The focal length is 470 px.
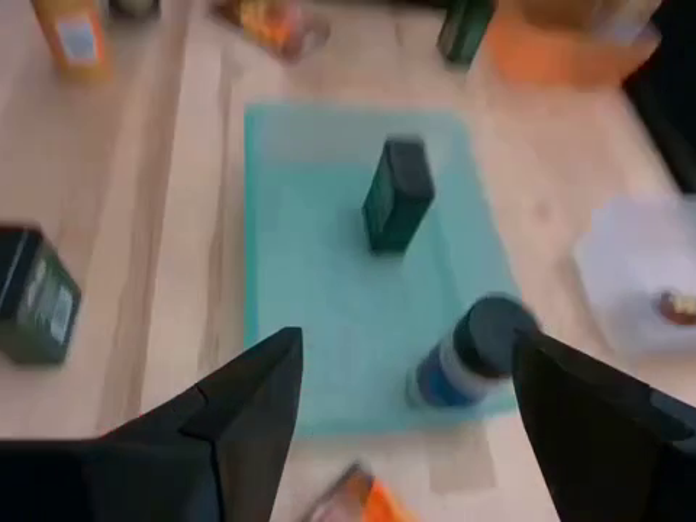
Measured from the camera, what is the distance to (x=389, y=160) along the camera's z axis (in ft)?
1.13

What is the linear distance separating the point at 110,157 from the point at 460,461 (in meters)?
0.37

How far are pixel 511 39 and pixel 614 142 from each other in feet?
0.56

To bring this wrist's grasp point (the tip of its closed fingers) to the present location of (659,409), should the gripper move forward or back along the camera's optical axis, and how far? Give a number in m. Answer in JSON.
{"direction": "back", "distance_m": 0.044}

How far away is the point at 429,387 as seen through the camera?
303 millimetres

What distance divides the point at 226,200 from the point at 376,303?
0.501 ft

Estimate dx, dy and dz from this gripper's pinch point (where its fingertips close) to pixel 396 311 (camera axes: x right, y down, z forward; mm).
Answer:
(25, 21, 264)

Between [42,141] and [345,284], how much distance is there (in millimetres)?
280

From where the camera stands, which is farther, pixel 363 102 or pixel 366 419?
pixel 363 102

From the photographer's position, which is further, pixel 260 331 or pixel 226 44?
pixel 226 44

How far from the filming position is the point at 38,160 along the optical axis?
0.39m

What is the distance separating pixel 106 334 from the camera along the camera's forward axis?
12.73 inches

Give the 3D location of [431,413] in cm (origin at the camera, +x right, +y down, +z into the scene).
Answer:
(6.0, 10.9, 33.3)

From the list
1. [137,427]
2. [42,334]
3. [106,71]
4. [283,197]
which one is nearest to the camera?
[137,427]

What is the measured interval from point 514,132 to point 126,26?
0.42 metres

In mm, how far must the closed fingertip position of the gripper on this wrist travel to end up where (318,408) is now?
232

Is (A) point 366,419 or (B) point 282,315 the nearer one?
(A) point 366,419

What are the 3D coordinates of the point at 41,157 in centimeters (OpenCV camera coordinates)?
(-25.0, -8.4, 38.8)

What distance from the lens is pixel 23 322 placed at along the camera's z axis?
256mm

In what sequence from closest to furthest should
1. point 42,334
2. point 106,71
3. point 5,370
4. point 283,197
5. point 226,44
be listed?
1. point 42,334
2. point 5,370
3. point 283,197
4. point 106,71
5. point 226,44

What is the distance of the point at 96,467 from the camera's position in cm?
3.7

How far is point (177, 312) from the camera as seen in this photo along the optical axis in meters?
0.34

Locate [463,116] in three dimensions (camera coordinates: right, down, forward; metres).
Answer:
(0.127, -0.159, 0.513)

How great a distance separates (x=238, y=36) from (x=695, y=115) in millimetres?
1693

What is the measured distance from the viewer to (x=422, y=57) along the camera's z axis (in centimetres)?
55.7

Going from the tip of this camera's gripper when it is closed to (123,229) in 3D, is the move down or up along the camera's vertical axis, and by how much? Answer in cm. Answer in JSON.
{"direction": "up", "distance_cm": 4.3}

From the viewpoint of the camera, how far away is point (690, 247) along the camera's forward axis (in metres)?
0.45
